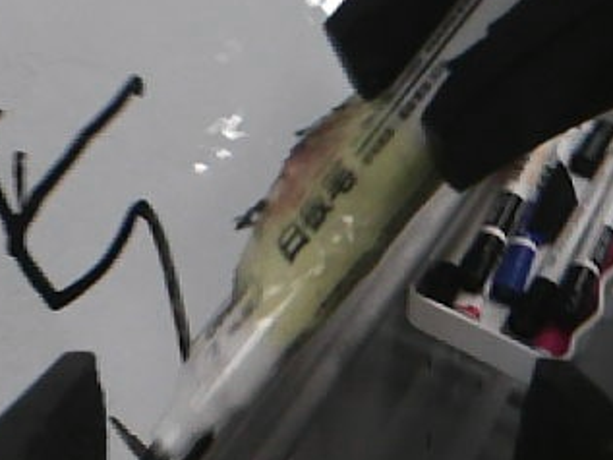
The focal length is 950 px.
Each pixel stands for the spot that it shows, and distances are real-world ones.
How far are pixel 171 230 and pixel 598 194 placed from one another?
0.336m

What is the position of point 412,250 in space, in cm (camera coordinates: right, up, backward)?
(3.5, -0.7, -31.6)

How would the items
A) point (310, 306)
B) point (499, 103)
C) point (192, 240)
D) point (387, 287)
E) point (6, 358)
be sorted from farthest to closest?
point (387, 287) > point (192, 240) > point (6, 358) > point (310, 306) > point (499, 103)

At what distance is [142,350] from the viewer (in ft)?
0.857

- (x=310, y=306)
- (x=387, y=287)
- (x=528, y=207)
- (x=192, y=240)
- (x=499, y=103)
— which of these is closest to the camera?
(x=499, y=103)

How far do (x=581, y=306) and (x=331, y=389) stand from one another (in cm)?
23.7

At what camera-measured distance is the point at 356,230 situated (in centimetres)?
15.5

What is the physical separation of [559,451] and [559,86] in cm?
6.4

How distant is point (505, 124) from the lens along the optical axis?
141 mm

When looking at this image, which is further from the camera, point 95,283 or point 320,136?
point 95,283

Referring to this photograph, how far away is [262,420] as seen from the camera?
0.271 metres

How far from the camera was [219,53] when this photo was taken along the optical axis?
0.292 metres

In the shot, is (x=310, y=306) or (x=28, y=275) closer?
(x=310, y=306)

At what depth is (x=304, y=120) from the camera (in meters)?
0.305

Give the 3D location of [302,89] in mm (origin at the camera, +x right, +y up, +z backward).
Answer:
(-1, 46, -307)

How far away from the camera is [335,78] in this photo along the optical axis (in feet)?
1.034

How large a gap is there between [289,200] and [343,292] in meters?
0.018

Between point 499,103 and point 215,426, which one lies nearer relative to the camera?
point 499,103

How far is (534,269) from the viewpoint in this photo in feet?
1.712

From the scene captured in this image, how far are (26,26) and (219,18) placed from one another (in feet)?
0.202

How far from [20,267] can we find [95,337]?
2.7cm

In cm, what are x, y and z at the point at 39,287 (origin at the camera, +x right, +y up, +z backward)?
(-6.9, -1.4, -24.9)

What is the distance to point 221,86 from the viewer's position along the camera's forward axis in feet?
0.952
